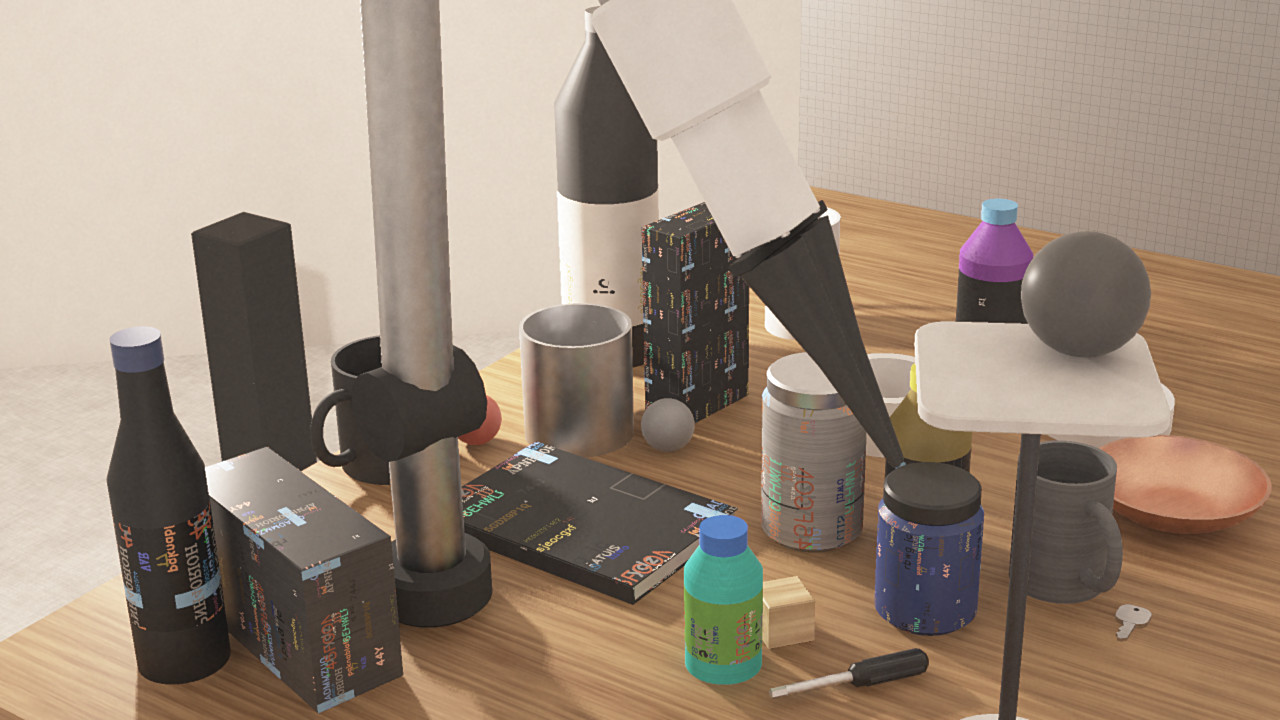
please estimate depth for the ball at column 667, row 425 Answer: ~4.5 feet
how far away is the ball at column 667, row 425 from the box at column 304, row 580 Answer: ~1.3 feet
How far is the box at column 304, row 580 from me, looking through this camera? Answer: ~3.4 feet
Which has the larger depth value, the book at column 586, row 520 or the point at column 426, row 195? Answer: the book at column 586, row 520
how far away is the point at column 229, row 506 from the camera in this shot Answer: ~3.6 feet
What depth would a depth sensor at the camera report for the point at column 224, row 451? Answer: ~10.5 feet
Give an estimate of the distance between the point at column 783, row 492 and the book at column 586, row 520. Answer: ~0.5 feet
